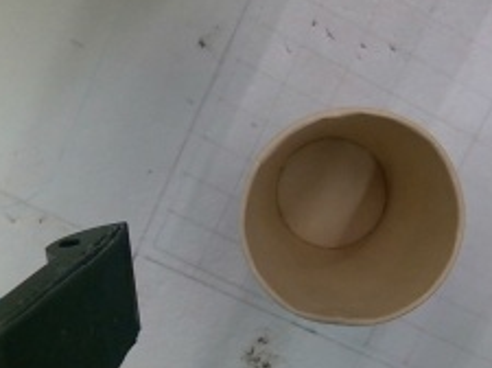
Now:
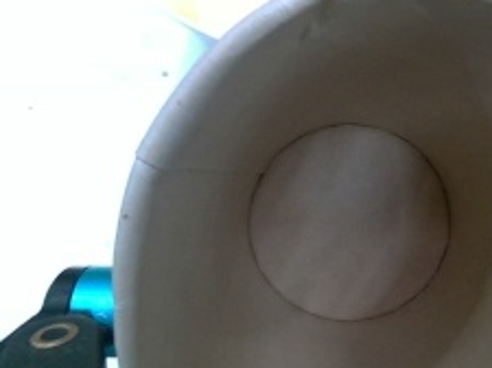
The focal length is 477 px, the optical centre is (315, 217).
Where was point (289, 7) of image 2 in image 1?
moved
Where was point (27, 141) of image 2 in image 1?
out of view
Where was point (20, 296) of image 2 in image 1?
out of view
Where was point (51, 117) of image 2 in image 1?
out of view
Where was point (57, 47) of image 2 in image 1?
out of view
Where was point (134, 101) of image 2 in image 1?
out of view
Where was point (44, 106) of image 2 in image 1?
out of view
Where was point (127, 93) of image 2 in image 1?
out of view
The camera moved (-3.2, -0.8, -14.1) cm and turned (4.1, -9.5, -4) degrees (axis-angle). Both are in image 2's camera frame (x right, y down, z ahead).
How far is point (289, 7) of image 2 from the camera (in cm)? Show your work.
Match in image 1: it moved, so can't triangulate
Estimated depth ≈ 5.4 cm
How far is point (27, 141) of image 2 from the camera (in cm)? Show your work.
Match in image 1: out of view, so can't triangulate
Estimated depth ≈ 40.0 cm
